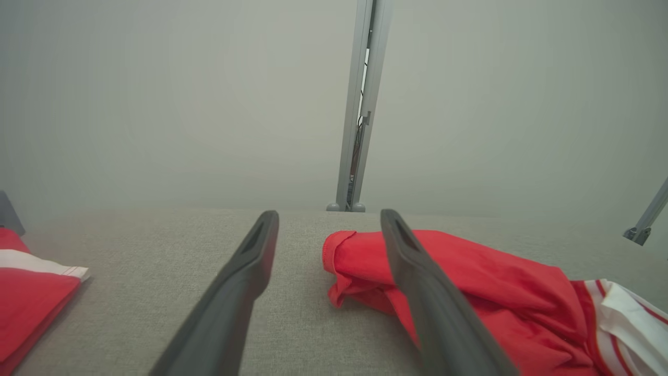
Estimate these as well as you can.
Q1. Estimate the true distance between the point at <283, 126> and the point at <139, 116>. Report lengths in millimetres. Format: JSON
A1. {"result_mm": 331}

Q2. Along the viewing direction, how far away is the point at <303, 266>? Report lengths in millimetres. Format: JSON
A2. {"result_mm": 295}

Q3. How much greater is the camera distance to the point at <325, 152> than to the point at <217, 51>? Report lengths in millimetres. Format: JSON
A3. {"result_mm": 128}

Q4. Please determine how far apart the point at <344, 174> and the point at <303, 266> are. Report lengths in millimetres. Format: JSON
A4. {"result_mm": 438}

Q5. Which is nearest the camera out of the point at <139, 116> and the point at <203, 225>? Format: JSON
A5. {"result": "point at <203, 225>"}

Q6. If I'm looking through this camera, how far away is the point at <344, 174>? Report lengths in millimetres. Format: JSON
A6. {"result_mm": 704}

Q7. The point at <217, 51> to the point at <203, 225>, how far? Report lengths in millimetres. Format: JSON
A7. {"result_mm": 398}

